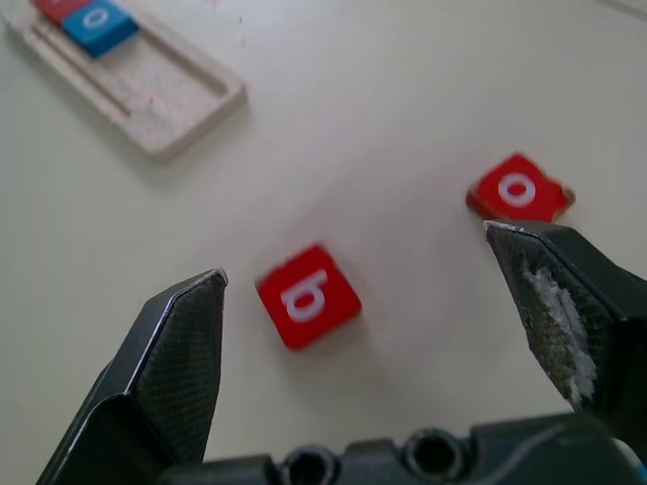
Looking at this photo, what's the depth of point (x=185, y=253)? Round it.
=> 6 in.
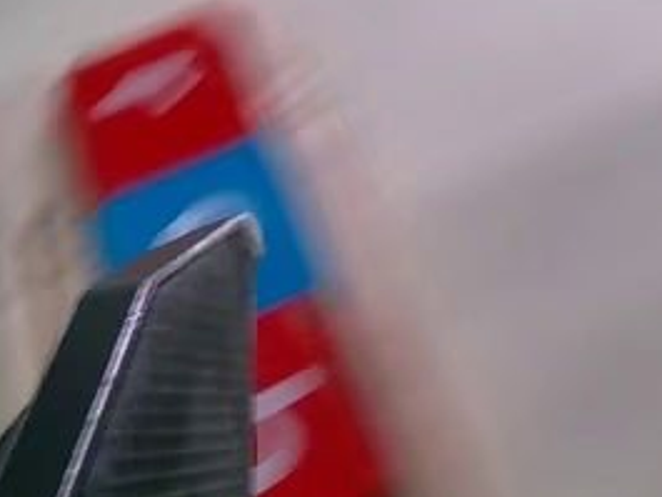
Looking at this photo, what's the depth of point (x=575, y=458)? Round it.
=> 5 in.
